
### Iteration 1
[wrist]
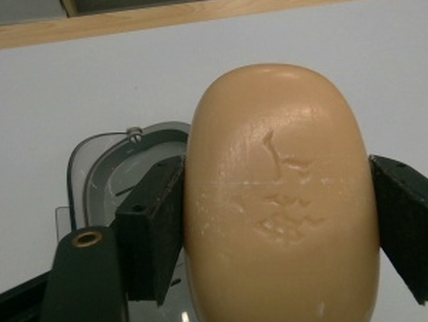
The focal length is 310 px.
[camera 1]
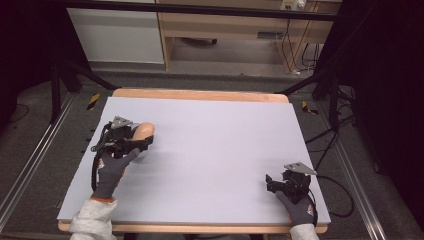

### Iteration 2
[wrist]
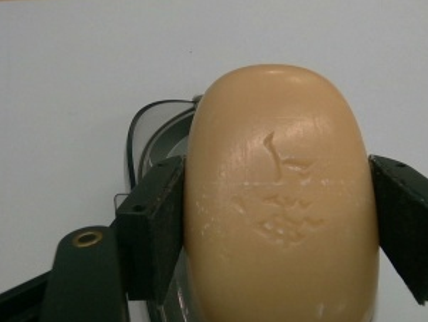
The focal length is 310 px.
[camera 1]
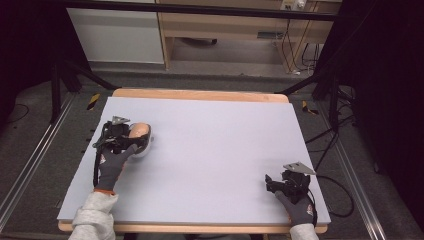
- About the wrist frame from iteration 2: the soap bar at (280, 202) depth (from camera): 0.079 m
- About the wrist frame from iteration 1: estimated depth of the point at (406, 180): 0.078 m
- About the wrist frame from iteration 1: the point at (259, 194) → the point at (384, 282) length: 0.168 m
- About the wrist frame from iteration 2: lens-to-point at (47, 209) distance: 0.181 m
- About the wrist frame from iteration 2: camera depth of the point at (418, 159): 0.195 m
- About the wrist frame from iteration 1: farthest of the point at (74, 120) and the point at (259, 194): the point at (74, 120)
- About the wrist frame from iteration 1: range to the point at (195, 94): 0.289 m
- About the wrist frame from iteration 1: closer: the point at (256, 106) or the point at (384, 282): the point at (256, 106)
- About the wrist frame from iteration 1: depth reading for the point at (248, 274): 0.075 m
